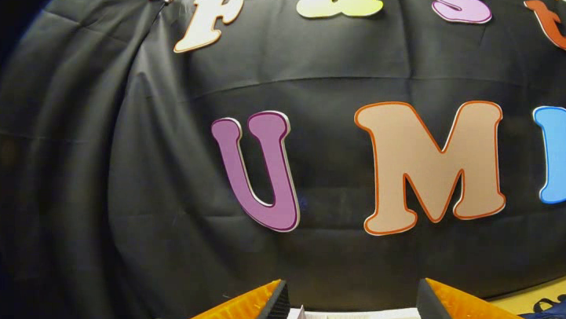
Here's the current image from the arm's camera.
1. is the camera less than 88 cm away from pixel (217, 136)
yes
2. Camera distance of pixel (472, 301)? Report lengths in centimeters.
It's 7.5 cm away.
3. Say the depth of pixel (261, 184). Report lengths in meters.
Somewhere near 0.576 m.
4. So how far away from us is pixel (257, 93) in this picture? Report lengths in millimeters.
Its depth is about 591 mm.
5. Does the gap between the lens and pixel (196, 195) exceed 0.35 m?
yes
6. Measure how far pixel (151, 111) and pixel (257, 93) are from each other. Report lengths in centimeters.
33.6 cm
